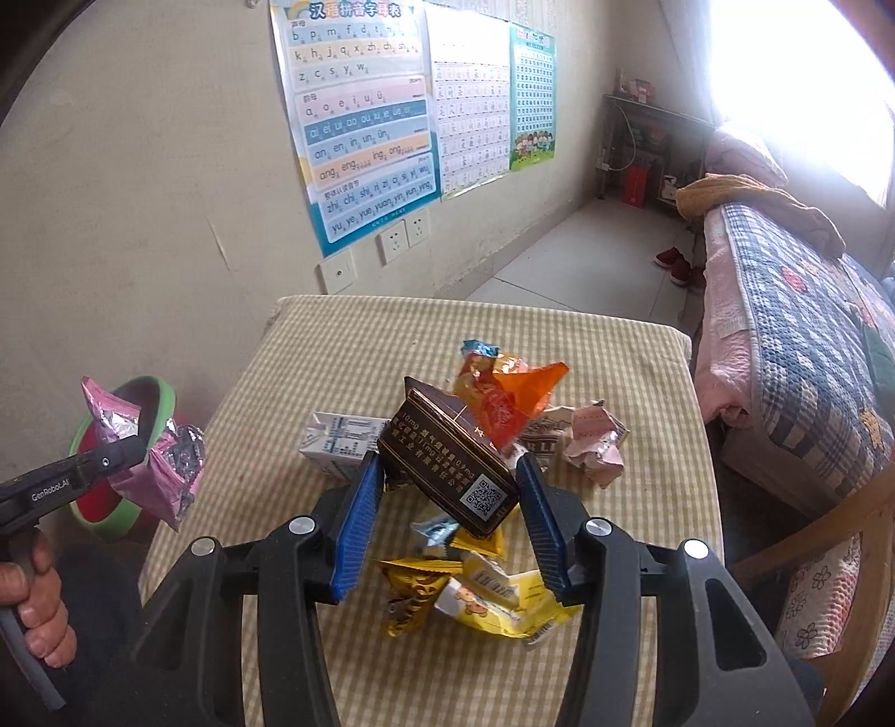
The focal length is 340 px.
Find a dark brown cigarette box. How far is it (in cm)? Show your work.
Location: (461, 473)
Edges: (395, 414), (509, 512)
Size in pixels = √((509 − 395)² + (512 − 414)²) = 150 px
Physical size ≈ 5.1 cm
Depth = focal length × physical size / size in pixels = 340 × 5.1 / 150 = 11.6 cm
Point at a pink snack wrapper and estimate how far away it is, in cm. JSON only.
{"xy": [598, 435], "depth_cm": 26.9}
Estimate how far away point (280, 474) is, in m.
0.288
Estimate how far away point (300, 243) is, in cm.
60.7
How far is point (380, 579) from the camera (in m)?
0.225
